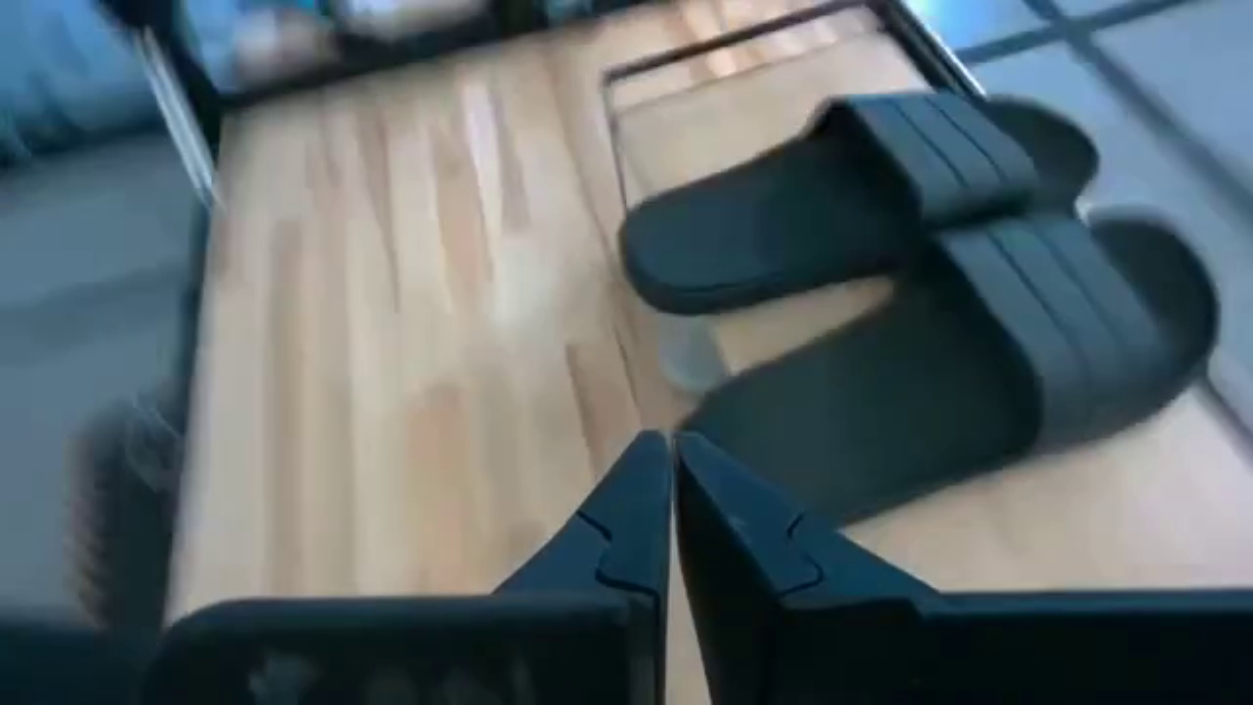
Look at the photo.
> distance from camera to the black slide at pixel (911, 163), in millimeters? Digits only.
328
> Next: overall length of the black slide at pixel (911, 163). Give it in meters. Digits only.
0.266
